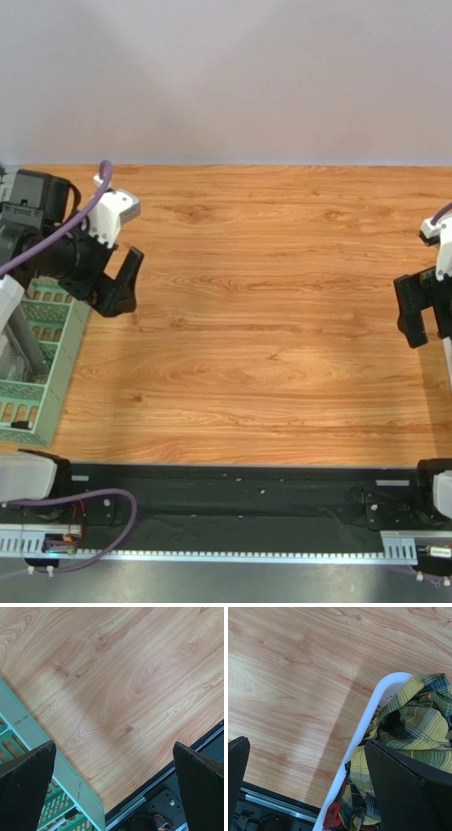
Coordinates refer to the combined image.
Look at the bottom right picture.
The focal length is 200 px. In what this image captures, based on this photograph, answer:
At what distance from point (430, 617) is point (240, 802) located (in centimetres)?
50.7

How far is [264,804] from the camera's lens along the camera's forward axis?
37.8cm

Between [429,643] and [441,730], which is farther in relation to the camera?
[429,643]

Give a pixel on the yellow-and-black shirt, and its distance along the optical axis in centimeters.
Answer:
(433,719), 26.9 centimeters

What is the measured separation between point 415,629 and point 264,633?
0.28 m

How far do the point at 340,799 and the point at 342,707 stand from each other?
0.17m

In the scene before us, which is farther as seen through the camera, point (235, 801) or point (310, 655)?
point (310, 655)

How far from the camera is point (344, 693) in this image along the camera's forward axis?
38.7 cm

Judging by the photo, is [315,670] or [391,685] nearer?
[391,685]

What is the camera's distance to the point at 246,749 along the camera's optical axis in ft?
0.45

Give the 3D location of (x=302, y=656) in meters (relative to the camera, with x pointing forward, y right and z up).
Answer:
(0.362, -0.070, 0.115)

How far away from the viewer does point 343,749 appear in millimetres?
400

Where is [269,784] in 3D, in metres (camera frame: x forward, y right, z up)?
(0.378, -0.139, -0.130)

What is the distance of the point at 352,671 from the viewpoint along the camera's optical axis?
15.14 inches

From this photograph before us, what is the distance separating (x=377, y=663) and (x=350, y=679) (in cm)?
5.9

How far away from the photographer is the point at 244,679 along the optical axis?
346mm

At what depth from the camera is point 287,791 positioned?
38.8 cm

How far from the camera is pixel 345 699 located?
388 mm
